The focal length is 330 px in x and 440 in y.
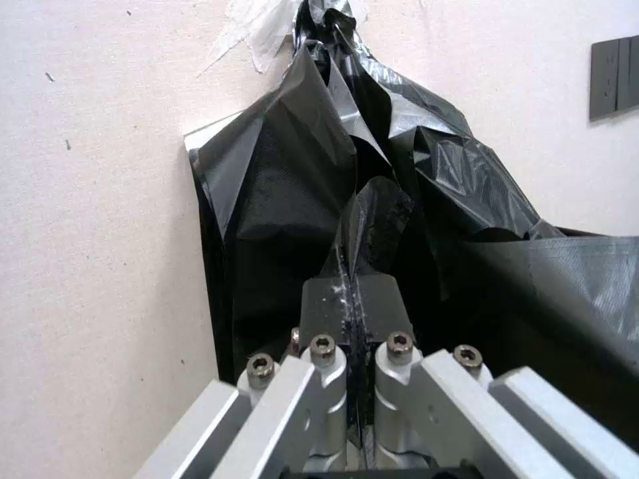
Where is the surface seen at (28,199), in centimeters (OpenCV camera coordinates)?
(-24.1, -2.7, 26.5)

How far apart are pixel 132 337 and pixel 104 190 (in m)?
0.107

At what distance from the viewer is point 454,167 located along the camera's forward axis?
0.404ft

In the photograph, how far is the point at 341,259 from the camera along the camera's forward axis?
4.34 inches

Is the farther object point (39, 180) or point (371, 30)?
point (371, 30)

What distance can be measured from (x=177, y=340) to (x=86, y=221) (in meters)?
0.117

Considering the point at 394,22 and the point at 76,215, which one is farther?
the point at 394,22

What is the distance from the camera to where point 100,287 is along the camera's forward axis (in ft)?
0.963

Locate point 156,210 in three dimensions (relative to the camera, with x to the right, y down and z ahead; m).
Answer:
(-0.153, -0.023, 0.303)

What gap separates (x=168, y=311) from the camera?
320 mm

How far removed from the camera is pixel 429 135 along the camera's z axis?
0.410 feet

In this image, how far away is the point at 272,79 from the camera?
0.327 meters

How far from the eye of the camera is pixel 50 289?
0.279 m

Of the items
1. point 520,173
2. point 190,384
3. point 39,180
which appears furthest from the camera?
point 520,173

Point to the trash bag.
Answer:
[373, 193]

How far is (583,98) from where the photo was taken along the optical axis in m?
0.506

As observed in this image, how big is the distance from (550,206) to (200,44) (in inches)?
20.89

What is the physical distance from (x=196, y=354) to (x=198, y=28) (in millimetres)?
241
